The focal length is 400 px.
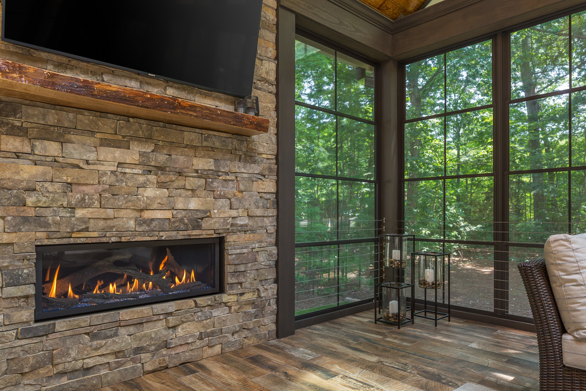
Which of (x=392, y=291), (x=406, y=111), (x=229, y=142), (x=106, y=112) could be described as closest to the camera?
(x=106, y=112)

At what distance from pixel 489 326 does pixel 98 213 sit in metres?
3.13

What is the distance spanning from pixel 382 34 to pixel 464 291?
2.57m

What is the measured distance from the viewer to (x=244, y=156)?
2.89 meters

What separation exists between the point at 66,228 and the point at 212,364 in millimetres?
1205

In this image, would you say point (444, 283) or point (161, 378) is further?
point (444, 283)

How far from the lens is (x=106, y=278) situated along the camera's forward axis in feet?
7.72

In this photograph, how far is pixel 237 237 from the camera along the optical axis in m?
2.84

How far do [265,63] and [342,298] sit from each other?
7.17ft

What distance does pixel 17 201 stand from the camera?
6.45 ft

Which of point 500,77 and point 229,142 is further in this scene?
point 500,77

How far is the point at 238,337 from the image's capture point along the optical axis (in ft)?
9.21

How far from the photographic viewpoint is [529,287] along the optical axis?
195cm

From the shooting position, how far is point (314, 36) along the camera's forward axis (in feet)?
11.5

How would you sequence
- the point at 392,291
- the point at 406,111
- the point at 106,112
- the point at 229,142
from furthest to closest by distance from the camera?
the point at 406,111 > the point at 392,291 > the point at 229,142 > the point at 106,112

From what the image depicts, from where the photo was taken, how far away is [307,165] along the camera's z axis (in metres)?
3.44

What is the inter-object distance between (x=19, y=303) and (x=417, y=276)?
3.34 m

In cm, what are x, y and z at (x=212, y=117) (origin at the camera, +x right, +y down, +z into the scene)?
(-49, -48, 246)

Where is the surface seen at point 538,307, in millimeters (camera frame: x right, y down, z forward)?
(1184, 540, 1920)

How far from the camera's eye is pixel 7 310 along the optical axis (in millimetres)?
1928

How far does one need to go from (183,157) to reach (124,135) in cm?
38

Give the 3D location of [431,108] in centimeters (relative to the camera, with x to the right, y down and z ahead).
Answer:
(136, -85, 390)

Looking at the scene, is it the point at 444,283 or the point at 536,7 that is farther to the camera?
the point at 444,283
